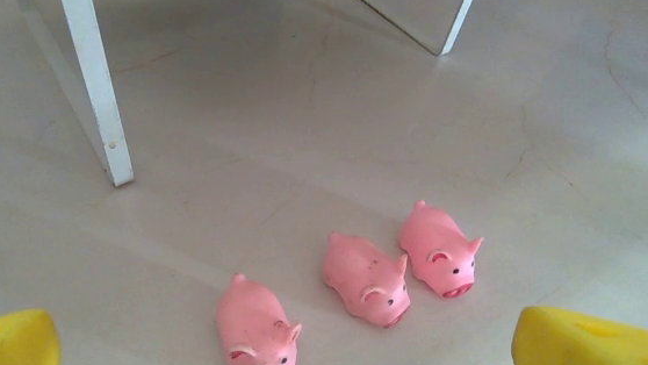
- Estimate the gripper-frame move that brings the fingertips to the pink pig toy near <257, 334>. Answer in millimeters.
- Left by 10 millimeters, down by 74 millimeters, forward by 70 millimeters.
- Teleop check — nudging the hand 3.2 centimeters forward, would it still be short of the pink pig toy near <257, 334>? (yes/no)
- Yes.
